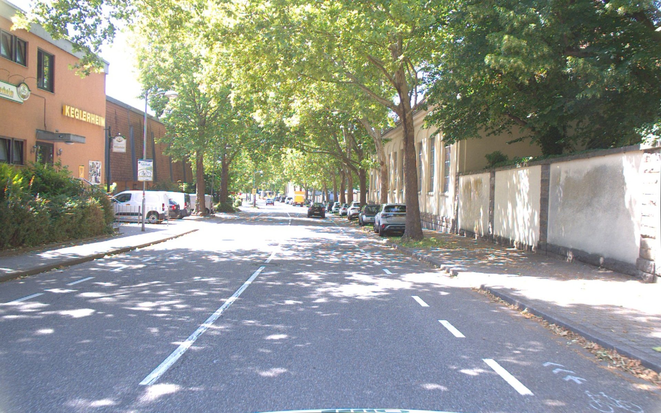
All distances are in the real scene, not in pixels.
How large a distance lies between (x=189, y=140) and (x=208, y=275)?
2942 cm

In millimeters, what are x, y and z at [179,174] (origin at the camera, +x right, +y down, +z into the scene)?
(-15822, -2736, 56148)

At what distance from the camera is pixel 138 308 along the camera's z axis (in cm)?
777

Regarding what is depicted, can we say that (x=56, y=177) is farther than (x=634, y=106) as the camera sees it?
Yes

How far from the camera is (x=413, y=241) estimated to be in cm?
2092

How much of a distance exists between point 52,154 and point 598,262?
799 inches

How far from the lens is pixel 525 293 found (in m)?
9.19

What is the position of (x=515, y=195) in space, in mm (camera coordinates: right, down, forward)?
(6246, -253, 19383)

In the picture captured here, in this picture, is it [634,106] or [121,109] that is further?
[121,109]

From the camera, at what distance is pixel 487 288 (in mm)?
10203

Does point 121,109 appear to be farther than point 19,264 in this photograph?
Yes

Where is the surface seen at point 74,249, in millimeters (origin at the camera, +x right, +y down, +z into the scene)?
(-7161, 1216, 15251)

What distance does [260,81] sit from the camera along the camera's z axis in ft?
67.3

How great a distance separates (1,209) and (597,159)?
14254 mm

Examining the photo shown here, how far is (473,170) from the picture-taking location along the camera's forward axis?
81.9 ft

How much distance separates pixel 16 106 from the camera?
1971 centimetres

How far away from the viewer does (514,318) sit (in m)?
7.59

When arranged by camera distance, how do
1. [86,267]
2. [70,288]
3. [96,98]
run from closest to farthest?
[70,288]
[86,267]
[96,98]

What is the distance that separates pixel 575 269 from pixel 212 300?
836cm

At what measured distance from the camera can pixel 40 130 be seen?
848 inches

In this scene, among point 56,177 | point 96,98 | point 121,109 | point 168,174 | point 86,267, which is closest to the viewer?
point 86,267

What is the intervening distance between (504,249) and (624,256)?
6.01 m

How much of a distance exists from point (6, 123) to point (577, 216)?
60.5ft
